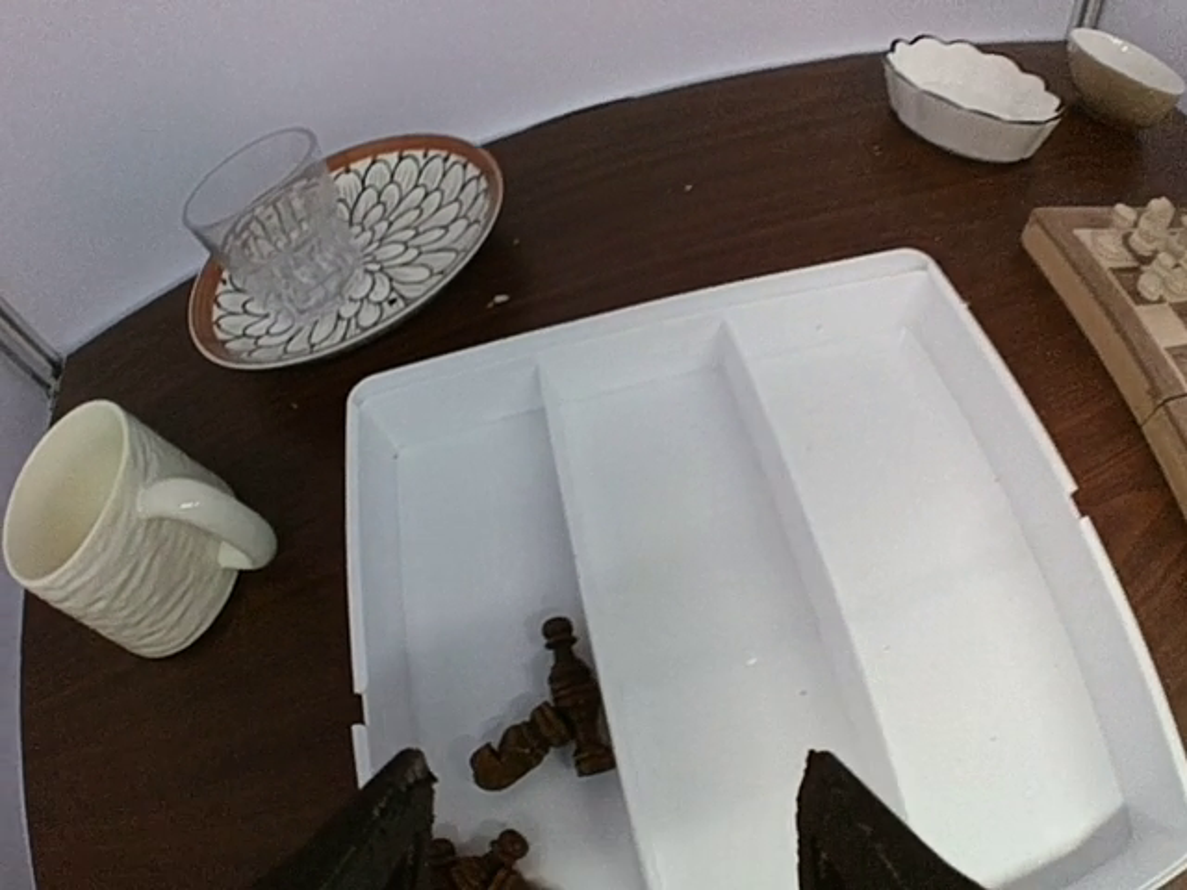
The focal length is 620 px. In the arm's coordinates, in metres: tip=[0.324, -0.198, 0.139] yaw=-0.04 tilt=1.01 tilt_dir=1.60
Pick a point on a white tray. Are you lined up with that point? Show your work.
White tray: pixel (785, 486)
Where the gripper would land if lowered vertically: (654, 808)
Offset right in the picture: about 0.054 m
Offset up in the picture: about 0.116 m
Picture right, in the arm's axes = (cos(yaw), sin(yaw)) = (cos(-0.04), sin(-0.04)) = (0.999, -0.040)
Picture up, in the arm's axes = (-sin(yaw), cos(yaw)) = (0.040, 0.999)
Move = offset right * picture right + offset up * picture up = 0.054 * (0.999, -0.040) + 0.116 * (0.040, 0.999) = (0.059, 0.114) m
Goal = tip + move = (0.324, -0.198) + (0.059, 0.114) = (0.383, -0.084) m
Distance to move = sqrt(0.059^2 + 0.114^2) = 0.128 m
Lined up (within 0.02 m)? 0.128 >= 0.02, so no
